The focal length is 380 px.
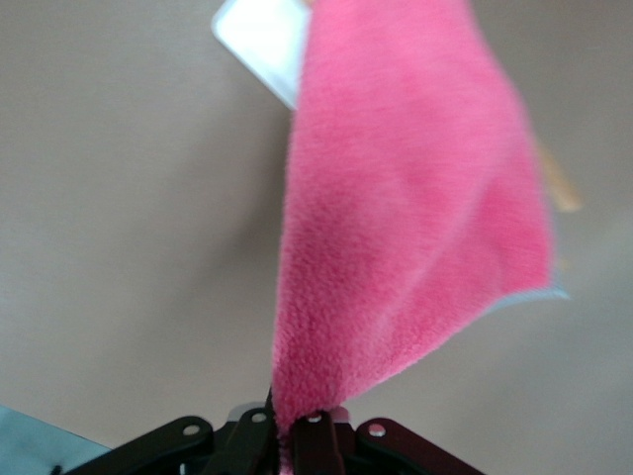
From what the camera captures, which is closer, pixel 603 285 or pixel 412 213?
pixel 412 213

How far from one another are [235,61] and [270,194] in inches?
3.83

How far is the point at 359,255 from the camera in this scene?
161mm

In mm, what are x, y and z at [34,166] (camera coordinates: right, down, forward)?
(-199, -52, 265)

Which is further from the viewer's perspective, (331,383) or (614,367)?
(614,367)

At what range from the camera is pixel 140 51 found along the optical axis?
9.90 inches

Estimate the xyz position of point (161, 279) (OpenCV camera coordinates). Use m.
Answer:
(-0.129, 0.031, 0.313)

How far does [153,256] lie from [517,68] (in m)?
0.33

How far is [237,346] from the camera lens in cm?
35.0

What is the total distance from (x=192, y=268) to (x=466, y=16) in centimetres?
28.5

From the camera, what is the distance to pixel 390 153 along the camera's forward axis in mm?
226

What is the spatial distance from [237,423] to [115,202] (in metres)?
0.23

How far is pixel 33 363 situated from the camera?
320 millimetres

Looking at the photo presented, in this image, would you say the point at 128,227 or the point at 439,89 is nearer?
the point at 439,89

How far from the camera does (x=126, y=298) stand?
1.028ft

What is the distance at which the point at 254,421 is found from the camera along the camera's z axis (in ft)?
0.38

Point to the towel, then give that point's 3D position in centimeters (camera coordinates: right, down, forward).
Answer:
[415, 197], at (5.6, -2.6, 22.1)

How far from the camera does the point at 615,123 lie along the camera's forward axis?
335 mm
